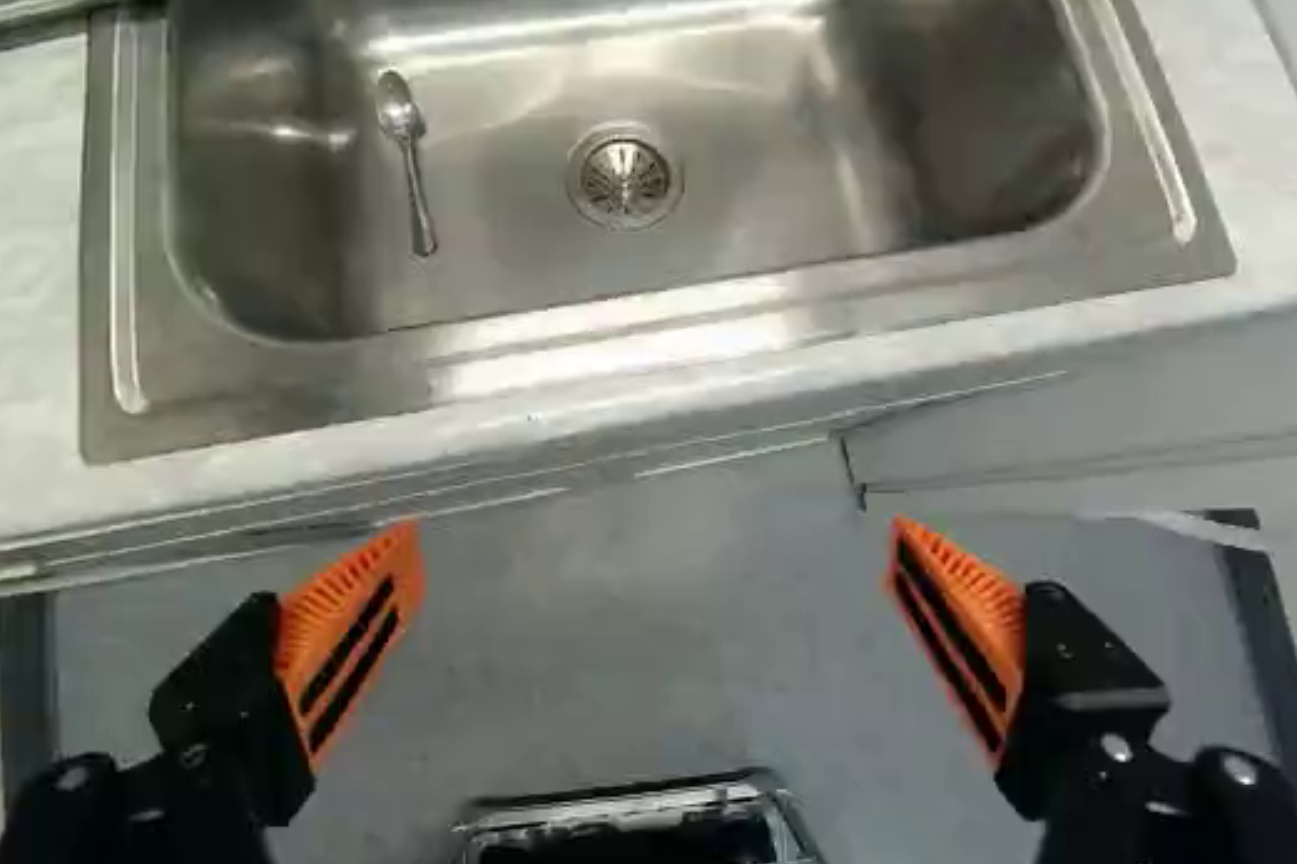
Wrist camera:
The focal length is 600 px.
Q: Tell me the width of the round drain seen at (623,187) in the real world.
A: 10.4 cm
